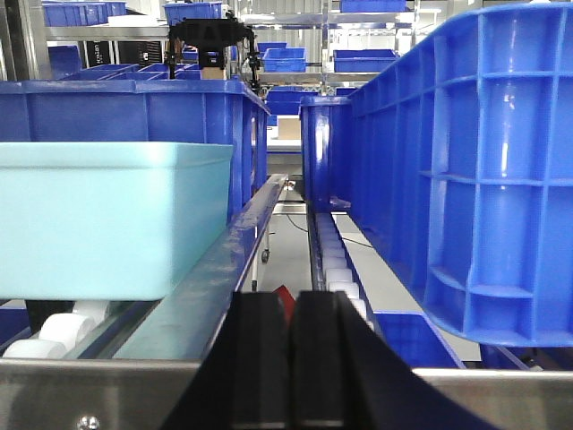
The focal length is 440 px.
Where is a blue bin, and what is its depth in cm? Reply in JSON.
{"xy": [325, 116], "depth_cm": 67.2}
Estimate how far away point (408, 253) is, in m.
0.325
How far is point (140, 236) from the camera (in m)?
0.287
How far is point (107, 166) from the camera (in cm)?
27.2
